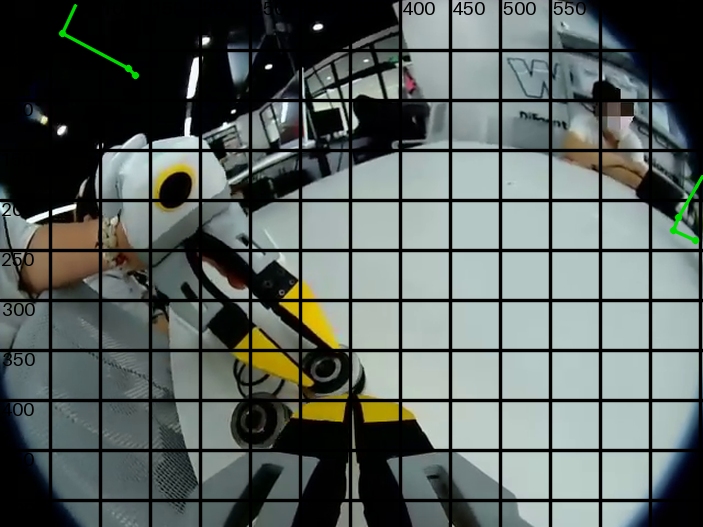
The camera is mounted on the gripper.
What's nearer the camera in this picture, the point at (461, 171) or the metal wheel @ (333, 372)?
The metal wheel @ (333, 372).

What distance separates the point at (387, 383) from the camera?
0.136 metres.

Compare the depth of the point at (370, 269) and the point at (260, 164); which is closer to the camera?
The point at (370, 269).

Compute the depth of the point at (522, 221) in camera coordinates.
0.245 metres.

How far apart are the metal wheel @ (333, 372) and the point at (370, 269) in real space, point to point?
0.125 metres.

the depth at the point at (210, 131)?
3.285 metres.

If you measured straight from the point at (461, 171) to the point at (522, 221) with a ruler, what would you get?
0.267 metres.

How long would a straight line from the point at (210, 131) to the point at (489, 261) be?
5.233 metres.

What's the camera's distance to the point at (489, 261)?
0.201 metres.

